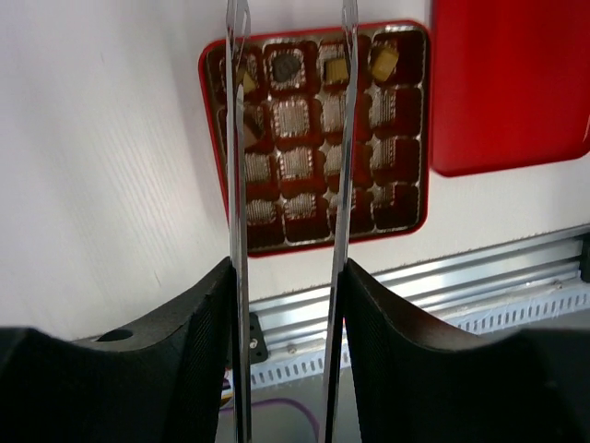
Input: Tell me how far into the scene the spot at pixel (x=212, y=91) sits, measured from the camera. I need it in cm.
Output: 28
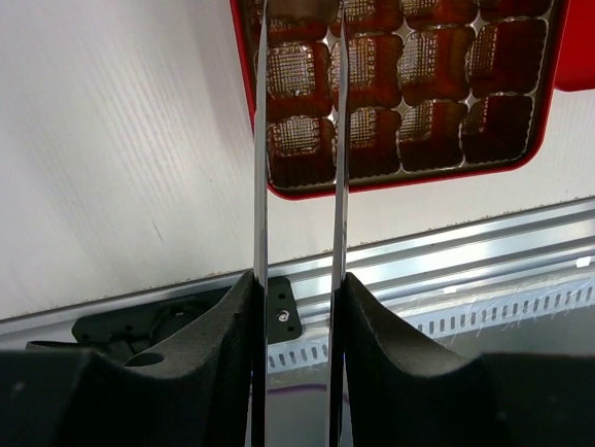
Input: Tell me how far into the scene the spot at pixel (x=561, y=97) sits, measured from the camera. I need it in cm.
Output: 30
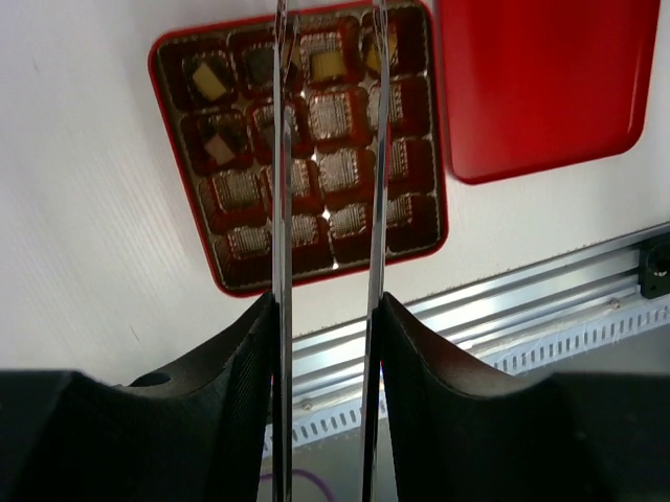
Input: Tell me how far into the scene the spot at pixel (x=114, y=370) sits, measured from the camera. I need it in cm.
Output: 37
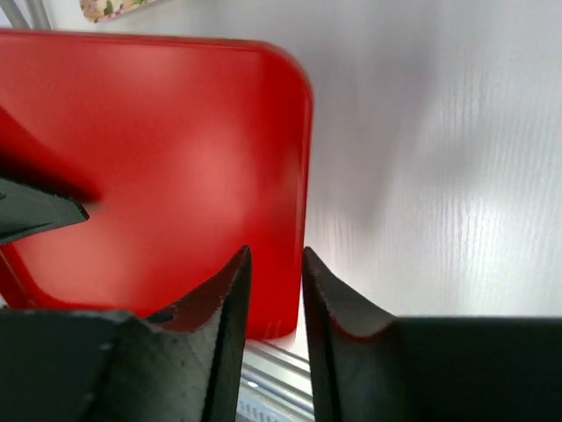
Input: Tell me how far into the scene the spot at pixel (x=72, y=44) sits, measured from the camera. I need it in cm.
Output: 13
